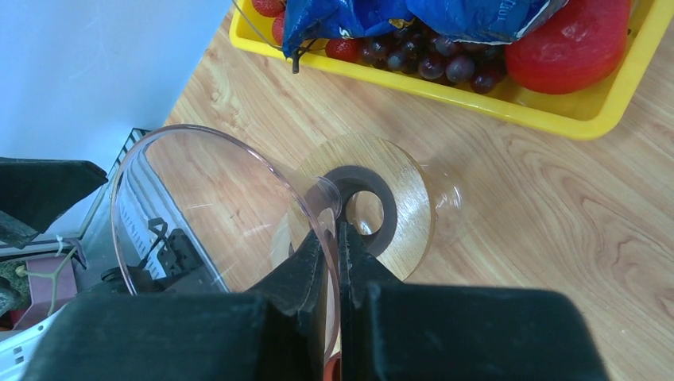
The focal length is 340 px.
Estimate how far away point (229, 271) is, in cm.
17.8
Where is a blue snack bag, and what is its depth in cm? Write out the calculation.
Position in the image: (319, 19)
Endpoints: (284, 28), (395, 28)
Span in the image = 395 - 284 = 111 px
Real span: about 9.4 cm
Distance = focal length * real span / span in the image = 340 * 9.4 / 111 = 28.8 cm
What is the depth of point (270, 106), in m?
0.434
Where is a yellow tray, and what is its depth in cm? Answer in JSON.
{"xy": [579, 119], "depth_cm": 23.9}
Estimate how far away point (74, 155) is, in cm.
55.9
